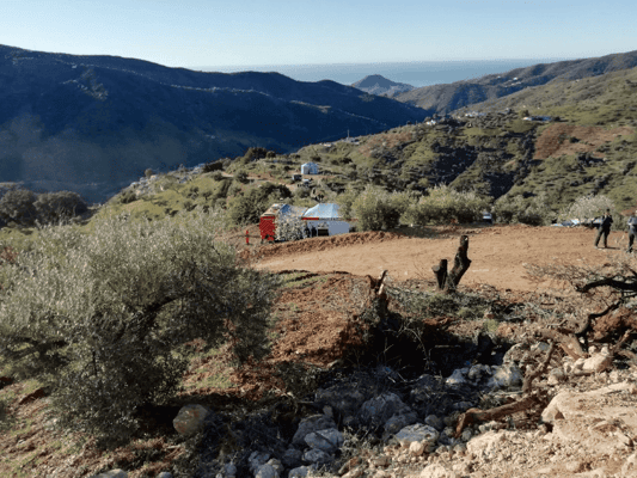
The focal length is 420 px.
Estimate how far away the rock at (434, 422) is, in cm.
546.9
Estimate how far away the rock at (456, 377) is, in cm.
643.4
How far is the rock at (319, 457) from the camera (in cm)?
514.1
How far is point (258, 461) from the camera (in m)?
5.246
